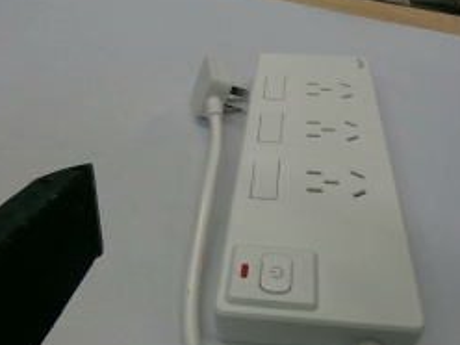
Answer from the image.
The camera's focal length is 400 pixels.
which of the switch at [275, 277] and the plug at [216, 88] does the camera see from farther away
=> the plug
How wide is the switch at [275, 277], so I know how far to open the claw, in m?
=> 0.013m
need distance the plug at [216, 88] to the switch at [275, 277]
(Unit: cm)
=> 14.3cm
